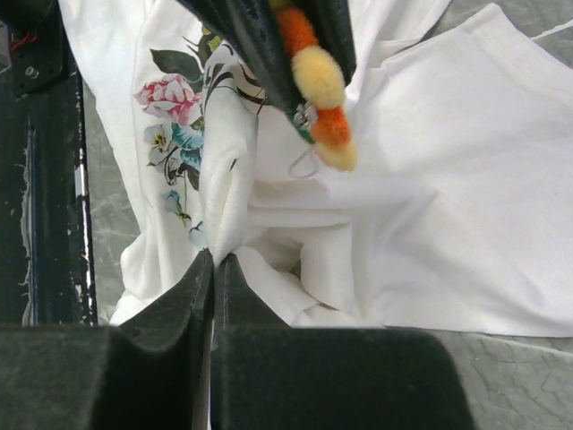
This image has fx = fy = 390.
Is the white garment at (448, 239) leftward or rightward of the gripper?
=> Right, that's it.
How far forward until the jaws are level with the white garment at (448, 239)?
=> 48 mm or so.
